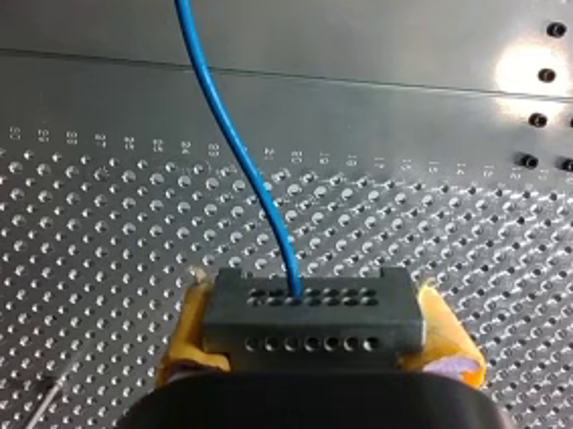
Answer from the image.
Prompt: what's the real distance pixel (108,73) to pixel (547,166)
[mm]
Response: It's about 317 mm.

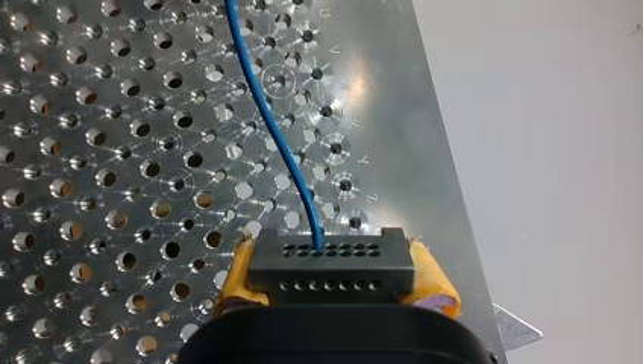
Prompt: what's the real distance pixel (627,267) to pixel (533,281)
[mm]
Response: It's about 62 mm.

